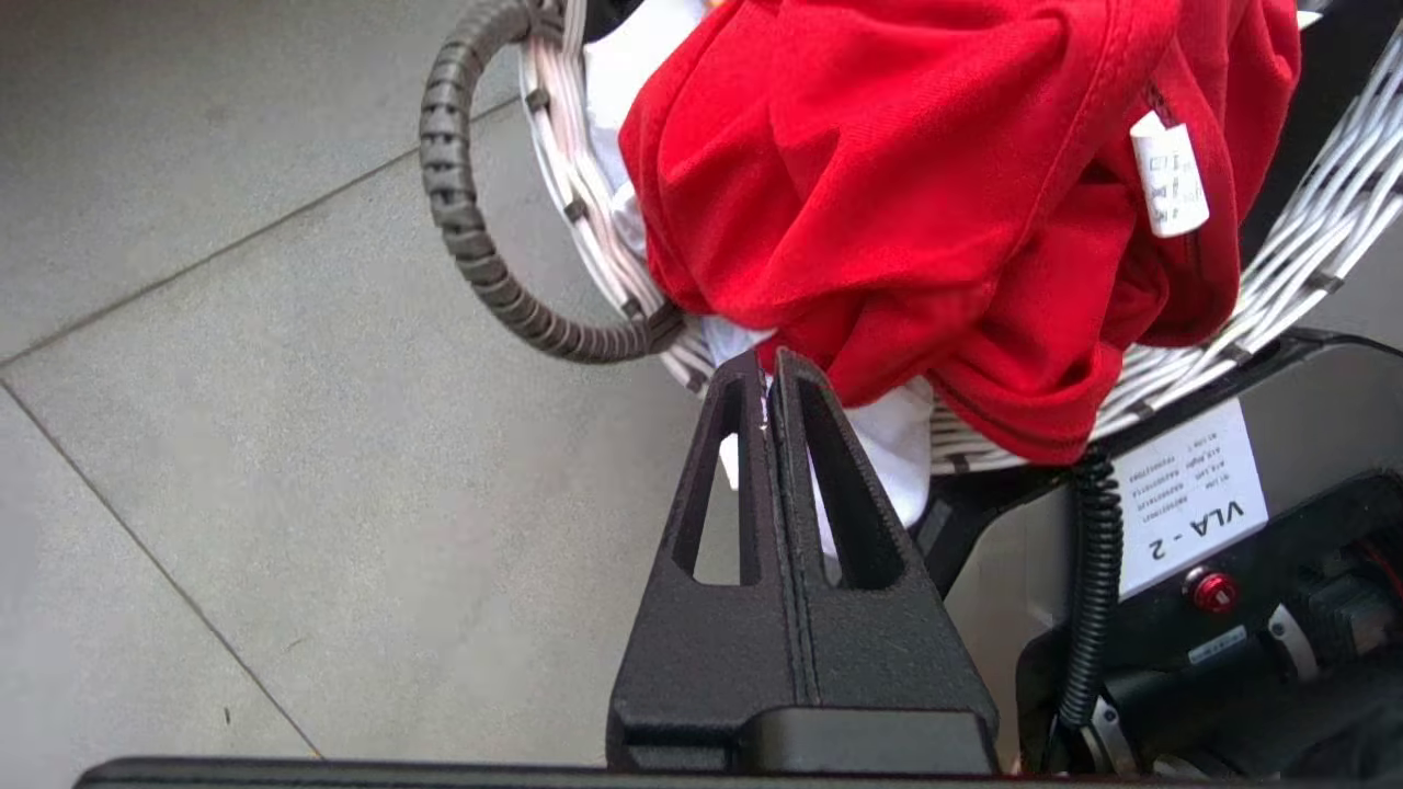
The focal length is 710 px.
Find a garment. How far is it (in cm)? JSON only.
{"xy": [883, 173], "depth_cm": 16.0}
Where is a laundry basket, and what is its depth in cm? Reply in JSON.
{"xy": [1342, 209], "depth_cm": 29.1}
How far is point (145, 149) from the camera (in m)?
0.515
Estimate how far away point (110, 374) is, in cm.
54.8
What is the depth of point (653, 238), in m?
0.228
